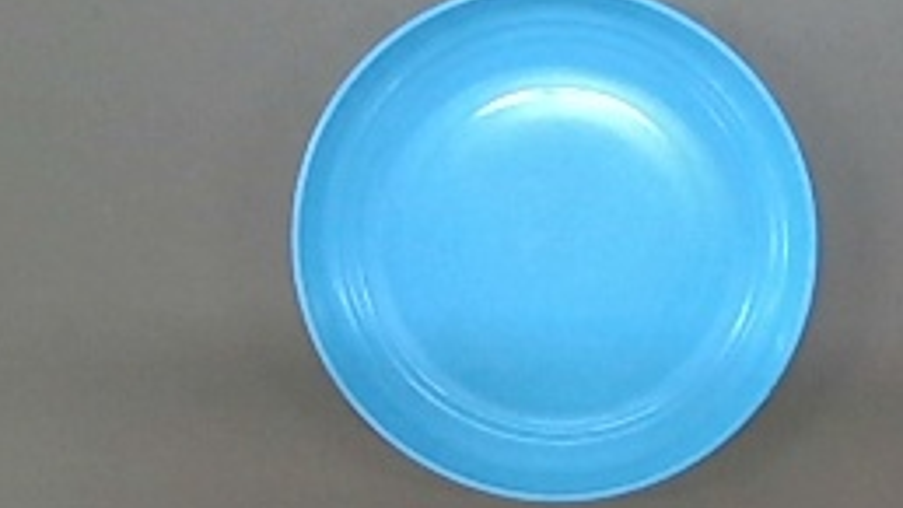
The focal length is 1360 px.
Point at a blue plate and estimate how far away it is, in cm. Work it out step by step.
Location: (554, 204)
Edge pixels: (295, 241), (817, 241)
Apparent size = 817 - 295 = 522 px
True size: about 19.6 cm
Depth = focal length * true size / apparent size = 1360 * 19.6 / 522 = 51.1 cm
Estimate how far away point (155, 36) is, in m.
0.52
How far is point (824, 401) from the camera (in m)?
0.55
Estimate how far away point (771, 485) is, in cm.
55.8
